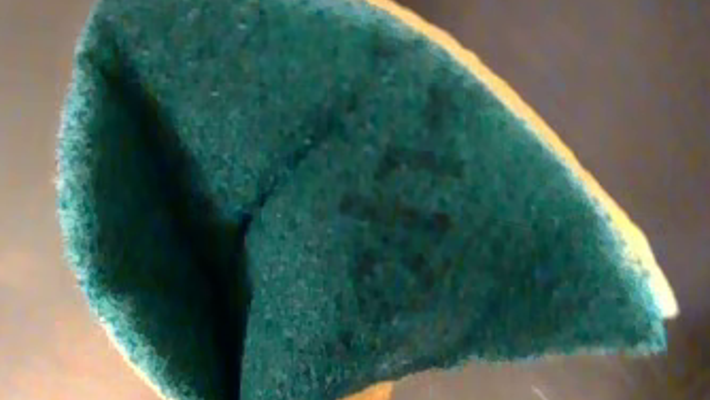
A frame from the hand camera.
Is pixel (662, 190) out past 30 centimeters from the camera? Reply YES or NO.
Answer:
NO
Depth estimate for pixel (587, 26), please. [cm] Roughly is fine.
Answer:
18 centimeters
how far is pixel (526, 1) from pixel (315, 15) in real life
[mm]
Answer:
115 millimeters
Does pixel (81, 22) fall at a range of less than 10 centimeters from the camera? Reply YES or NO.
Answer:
NO
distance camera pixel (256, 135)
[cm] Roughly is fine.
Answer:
8 centimeters
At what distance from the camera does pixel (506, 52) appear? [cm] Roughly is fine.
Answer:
18 centimeters
